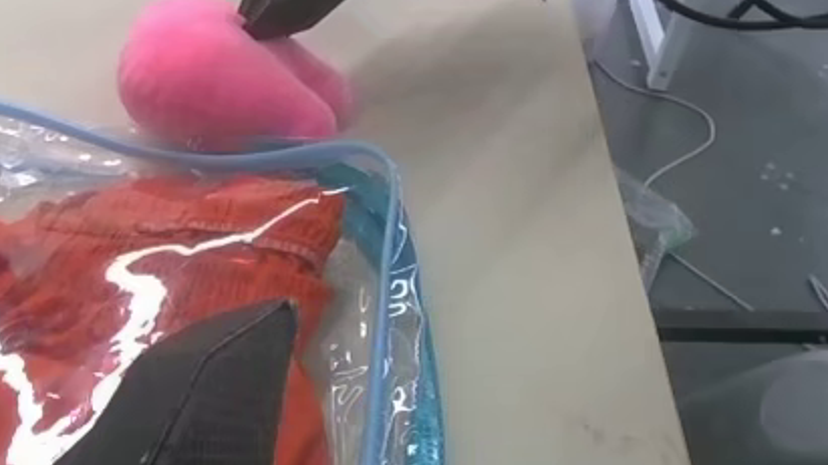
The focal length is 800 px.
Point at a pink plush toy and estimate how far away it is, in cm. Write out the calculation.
Pixel: (200, 83)
Edges: (129, 36), (329, 136)
Size in the image = √((329 − 129)² + (136 − 36)²) = 224 px
Actual size ≈ 8.4 cm
Depth = focal length × actual size / size in the image = 800 × 8.4 / 224 = 30.0 cm
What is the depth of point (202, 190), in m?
0.284
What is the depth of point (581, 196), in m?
0.338
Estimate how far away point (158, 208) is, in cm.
27.1
